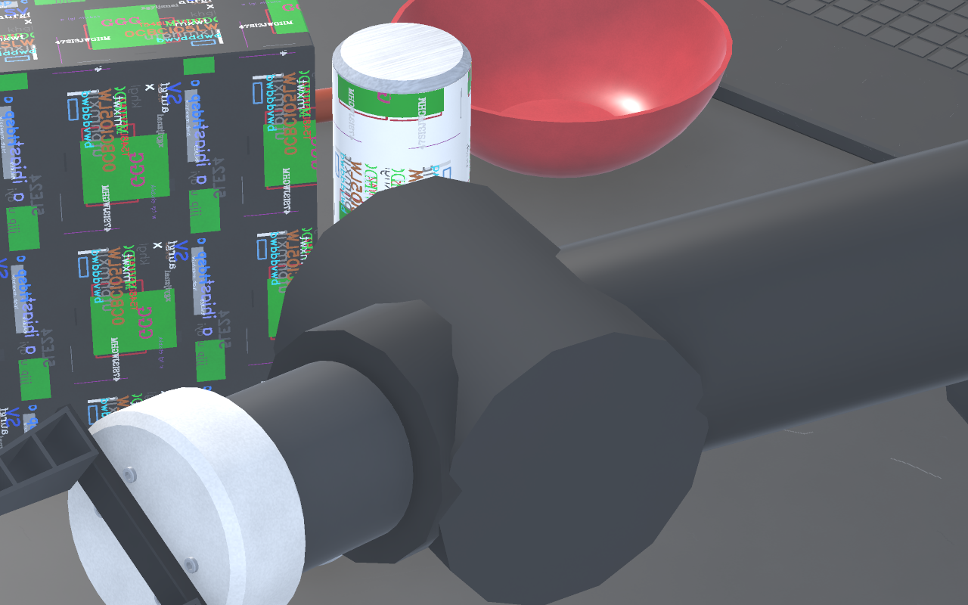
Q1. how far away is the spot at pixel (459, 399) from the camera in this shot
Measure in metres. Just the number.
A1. 0.96

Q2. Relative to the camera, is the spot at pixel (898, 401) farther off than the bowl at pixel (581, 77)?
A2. No.

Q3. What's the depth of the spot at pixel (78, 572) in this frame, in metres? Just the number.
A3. 1.28

